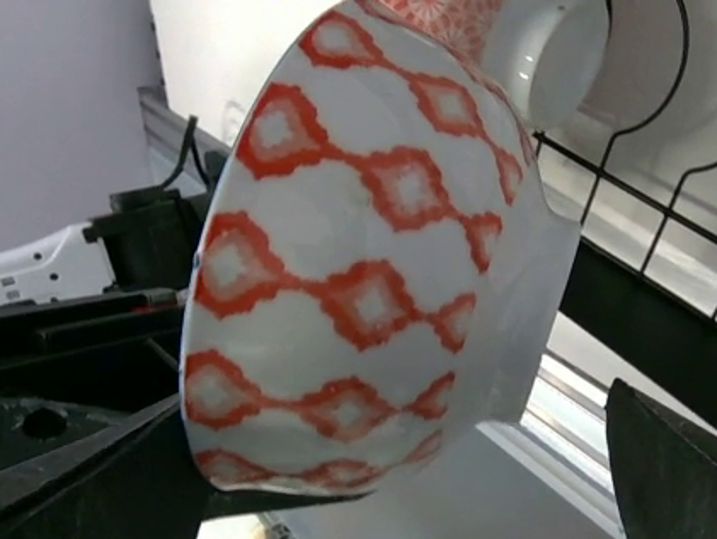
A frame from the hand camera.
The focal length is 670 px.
Quick one: how much further out is pixel <712, 101> than pixel <416, 82>? Roughly is fine. Write numbers in words. -> thirteen centimetres
Quick one: how much further out is pixel <700, 46> than pixel <235, 253>? Roughly is fine. Write numbers in words. -> fourteen centimetres
Quick one: how much further out is pixel <145, 314> than pixel <370, 399>? Roughly is fine. Write numbers in words. -> nine centimetres
Could you tell me how far apart pixel <416, 82> and pixel <275, 202> really are? Roughly is fine. Write numbers in words. -> three centimetres
Is pixel <275, 202> less than 30 centimetres from the camera? -> yes
